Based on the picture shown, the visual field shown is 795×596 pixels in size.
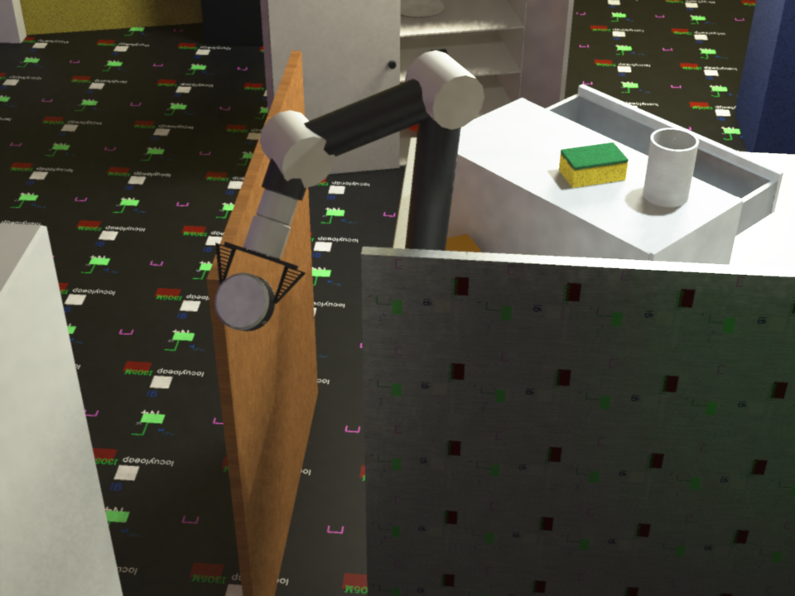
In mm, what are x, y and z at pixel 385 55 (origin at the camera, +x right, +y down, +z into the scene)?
(-37, -758, 3672)

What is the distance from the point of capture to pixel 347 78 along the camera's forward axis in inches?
145.49

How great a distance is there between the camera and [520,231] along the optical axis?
2.01 m

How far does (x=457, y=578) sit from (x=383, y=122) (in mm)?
881

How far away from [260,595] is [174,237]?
154.1 centimetres

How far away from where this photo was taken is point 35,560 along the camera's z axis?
1267 mm

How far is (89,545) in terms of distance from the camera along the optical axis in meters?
1.45

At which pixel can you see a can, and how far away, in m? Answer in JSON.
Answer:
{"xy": [244, 302], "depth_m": 1.729}

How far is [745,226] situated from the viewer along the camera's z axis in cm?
203.3

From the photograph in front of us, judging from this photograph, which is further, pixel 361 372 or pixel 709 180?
pixel 361 372

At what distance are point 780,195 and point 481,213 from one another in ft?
2.23

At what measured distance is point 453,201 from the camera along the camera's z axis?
6.940 feet

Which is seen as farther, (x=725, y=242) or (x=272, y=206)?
(x=725, y=242)

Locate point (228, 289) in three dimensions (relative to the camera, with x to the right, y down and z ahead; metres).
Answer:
(-0.250, -0.013, 1.737)

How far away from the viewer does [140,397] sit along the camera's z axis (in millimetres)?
2993

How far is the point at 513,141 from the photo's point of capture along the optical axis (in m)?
2.09

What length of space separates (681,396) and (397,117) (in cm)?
61.7

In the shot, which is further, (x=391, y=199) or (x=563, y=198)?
(x=391, y=199)
